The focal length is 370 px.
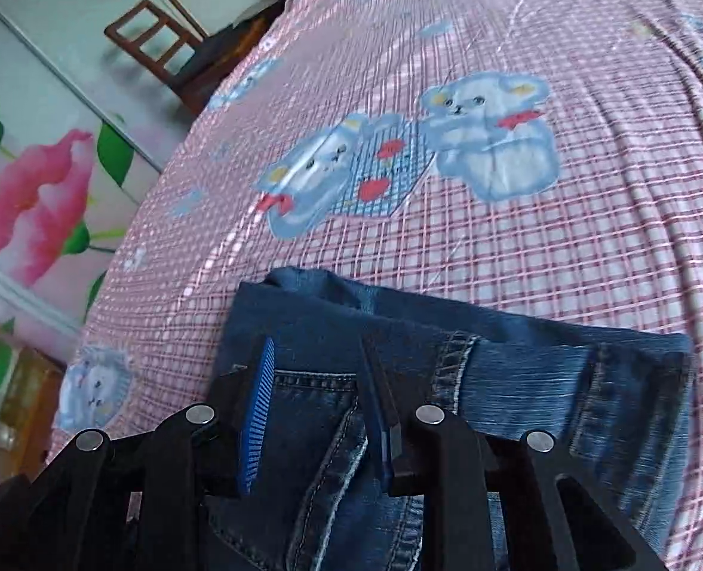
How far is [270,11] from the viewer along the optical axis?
1.169 meters

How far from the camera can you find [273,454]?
174 millimetres

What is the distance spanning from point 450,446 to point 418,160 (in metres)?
0.245

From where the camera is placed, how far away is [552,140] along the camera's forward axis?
0.223m

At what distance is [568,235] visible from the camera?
189mm

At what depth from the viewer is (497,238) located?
21.2 cm

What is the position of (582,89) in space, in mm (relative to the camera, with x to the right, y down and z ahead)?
(198, -156, 231)

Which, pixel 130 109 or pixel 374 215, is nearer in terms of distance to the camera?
pixel 374 215

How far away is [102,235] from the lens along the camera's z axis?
117.8cm

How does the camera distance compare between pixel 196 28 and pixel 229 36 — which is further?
pixel 196 28

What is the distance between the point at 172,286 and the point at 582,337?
14.26 inches

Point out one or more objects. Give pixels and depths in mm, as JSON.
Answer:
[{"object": "jeans", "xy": [524, 381], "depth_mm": 156}, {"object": "chair", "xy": [154, 41], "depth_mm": 1183}]

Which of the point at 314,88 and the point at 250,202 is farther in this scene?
the point at 314,88

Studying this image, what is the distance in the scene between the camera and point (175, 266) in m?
0.374

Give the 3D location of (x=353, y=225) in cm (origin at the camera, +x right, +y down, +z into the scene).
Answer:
(0.2, -4.5, 27.6)

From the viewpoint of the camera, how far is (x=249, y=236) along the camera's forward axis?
0.333 meters

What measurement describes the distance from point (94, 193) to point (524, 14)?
57.60 inches

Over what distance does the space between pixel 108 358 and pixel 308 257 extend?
27.8 centimetres
